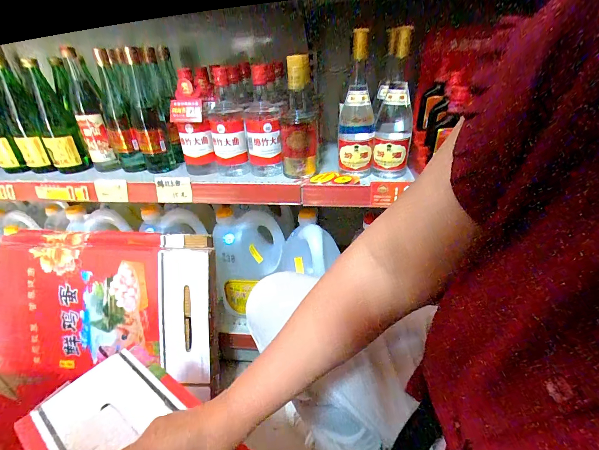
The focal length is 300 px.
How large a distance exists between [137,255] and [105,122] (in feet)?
1.07

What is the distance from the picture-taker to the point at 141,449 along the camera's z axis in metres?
0.26

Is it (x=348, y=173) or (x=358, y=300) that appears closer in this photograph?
(x=358, y=300)

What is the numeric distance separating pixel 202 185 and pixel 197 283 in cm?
20.9

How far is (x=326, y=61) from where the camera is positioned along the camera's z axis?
0.58 metres

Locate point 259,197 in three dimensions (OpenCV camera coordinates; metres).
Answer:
(-0.084, -0.058, 0.617)

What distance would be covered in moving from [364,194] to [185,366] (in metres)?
0.52

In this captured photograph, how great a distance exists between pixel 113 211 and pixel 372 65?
0.70 m

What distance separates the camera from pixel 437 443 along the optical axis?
29.2cm

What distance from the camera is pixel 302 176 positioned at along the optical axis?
0.67 metres

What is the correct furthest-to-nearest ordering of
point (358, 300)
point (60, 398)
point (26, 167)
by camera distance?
point (26, 167), point (60, 398), point (358, 300)

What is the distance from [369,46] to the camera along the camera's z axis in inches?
22.00

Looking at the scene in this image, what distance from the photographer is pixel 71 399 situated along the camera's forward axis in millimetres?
380

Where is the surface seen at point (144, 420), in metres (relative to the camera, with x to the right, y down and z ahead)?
(-0.187, 0.234, 0.357)

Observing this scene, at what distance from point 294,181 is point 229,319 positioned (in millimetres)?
410

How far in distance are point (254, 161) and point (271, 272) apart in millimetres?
280

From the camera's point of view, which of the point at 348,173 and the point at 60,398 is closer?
the point at 60,398

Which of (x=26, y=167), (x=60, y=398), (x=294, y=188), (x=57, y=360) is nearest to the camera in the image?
(x=60, y=398)

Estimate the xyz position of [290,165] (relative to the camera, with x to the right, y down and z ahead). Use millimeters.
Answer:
(-20, -127, 635)

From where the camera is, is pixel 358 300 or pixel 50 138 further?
pixel 50 138

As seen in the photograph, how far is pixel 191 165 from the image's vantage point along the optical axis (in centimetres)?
69.2

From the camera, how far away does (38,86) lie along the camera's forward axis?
25.87 inches

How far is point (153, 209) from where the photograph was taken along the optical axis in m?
0.75
